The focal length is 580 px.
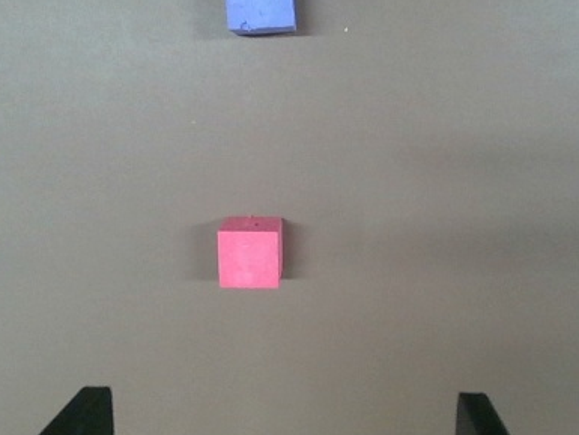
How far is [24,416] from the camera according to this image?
70.1cm

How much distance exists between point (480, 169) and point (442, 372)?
237 mm

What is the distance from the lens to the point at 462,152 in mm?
607

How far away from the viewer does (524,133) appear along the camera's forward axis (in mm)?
598

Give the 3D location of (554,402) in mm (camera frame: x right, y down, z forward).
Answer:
(310, 216, 667)

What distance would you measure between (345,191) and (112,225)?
0.255 m

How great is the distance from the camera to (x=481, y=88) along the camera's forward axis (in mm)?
590

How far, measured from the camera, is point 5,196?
0.641 meters

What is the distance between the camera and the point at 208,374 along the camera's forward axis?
2.224ft

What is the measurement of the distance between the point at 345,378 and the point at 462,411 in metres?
0.540

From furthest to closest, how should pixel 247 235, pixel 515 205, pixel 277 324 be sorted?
pixel 277 324
pixel 515 205
pixel 247 235

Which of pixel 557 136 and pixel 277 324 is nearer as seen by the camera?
pixel 557 136

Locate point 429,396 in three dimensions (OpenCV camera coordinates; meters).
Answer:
(0.163, 0.208, 0.672)

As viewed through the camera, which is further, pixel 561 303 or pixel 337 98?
pixel 561 303

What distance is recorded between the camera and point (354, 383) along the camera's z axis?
2.206 feet

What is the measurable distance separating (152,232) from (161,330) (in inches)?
4.48

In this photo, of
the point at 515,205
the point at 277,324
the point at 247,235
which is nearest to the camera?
the point at 247,235

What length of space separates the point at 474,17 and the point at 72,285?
0.516 meters

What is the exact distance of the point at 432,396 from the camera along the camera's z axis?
2.204 ft

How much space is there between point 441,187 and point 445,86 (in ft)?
0.347

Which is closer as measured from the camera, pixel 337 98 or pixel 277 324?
pixel 337 98

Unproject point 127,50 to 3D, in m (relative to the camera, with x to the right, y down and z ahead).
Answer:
(-0.165, -0.171, 0.600)

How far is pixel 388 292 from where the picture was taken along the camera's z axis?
0.645 meters
